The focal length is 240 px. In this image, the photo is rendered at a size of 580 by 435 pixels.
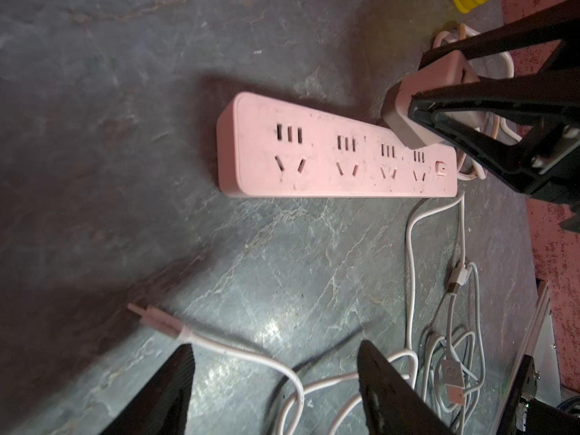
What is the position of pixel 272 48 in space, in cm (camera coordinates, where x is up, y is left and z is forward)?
(9.8, 1.2, 15.0)

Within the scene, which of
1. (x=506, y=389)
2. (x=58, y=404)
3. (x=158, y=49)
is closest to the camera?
(x=58, y=404)

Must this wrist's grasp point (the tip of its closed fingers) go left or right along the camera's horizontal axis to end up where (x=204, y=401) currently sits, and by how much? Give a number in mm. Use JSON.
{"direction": "left", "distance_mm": 38}

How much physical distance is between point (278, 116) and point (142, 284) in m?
0.096

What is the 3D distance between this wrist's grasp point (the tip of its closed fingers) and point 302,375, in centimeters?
8.2

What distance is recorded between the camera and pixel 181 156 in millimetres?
117

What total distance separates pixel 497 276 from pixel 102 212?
504mm

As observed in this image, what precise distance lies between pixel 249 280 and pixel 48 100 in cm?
11.4

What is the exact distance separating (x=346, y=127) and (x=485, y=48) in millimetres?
84

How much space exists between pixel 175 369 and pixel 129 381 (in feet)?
0.152

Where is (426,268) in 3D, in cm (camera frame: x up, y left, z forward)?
(-4.9, -14.0, 26.2)

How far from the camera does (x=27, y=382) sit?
0.274ft

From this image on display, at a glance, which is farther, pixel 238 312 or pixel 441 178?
pixel 441 178

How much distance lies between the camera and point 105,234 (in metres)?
0.098

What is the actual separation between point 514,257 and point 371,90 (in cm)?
43.7

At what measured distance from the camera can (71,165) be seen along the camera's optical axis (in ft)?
0.301

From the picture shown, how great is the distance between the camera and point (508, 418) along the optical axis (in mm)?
394

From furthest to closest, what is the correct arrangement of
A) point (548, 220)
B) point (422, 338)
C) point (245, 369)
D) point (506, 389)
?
1. point (548, 220)
2. point (506, 389)
3. point (422, 338)
4. point (245, 369)

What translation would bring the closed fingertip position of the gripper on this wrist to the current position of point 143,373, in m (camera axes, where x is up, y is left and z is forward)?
(-0.016, 0.060, 0.010)

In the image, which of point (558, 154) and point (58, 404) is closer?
point (58, 404)

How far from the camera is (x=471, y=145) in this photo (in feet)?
0.492

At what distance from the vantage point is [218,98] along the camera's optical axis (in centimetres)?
12.9

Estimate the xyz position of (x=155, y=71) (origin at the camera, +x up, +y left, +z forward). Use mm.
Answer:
(64, 63, 110)

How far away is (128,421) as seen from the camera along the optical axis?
59 mm

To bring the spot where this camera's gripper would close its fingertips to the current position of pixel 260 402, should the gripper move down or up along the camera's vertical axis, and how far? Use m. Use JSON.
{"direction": "down", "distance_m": 0.051}

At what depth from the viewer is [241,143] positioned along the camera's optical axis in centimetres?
10.7

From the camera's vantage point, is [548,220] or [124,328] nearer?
[124,328]
